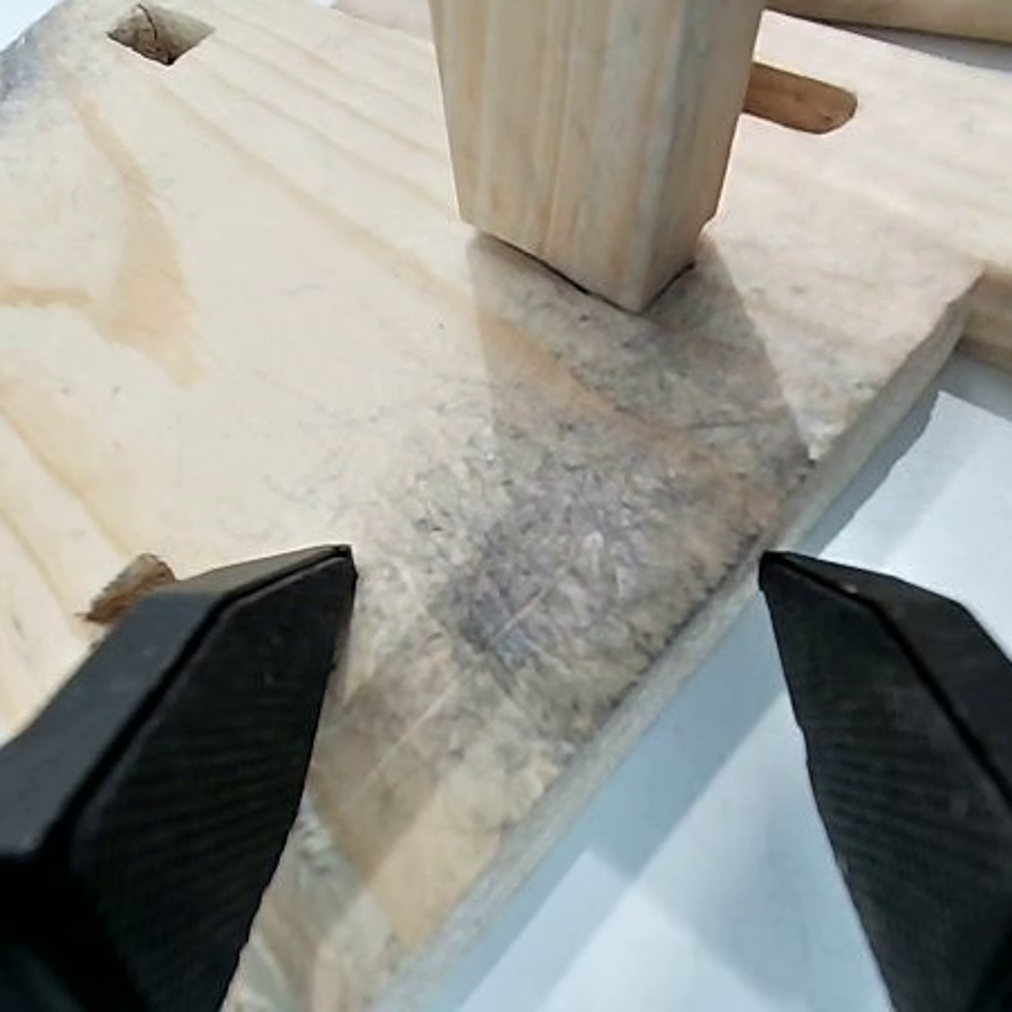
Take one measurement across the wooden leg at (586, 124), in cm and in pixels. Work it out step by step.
True size: about 4.3 cm
Edge pixels: (448, 124), (735, 124)
Apparent size = 735 - 448 = 287 px
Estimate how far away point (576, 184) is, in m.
0.101
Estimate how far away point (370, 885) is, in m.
0.083
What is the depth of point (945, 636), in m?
0.066
